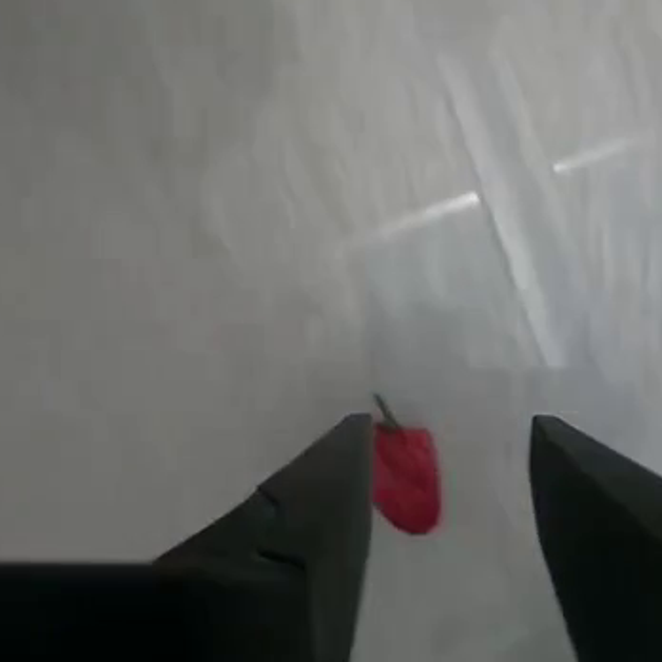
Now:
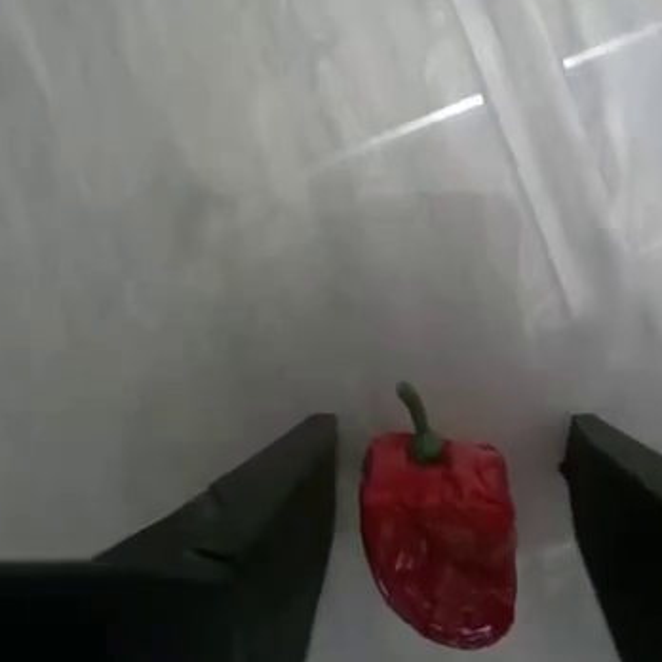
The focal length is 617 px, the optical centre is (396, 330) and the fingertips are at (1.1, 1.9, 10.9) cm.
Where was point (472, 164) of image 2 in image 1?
[466, 248]
